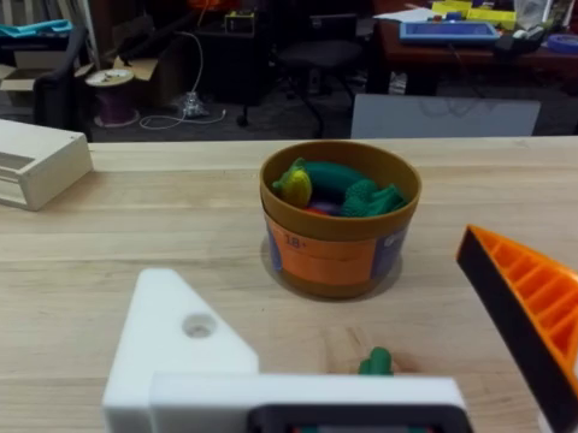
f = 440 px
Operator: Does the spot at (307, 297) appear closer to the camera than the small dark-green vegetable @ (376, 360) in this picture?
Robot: No.
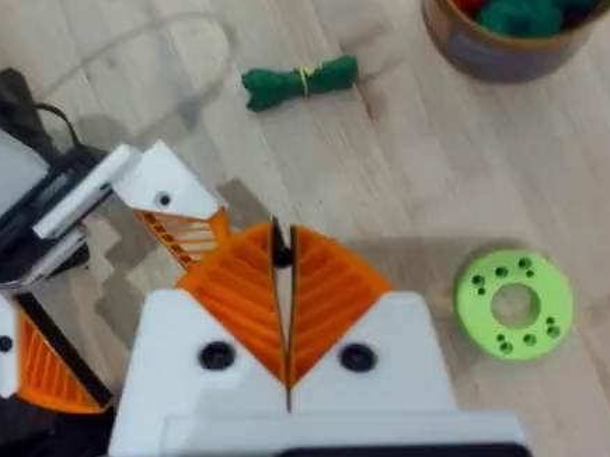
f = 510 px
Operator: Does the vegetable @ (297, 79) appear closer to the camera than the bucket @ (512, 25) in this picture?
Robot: No.
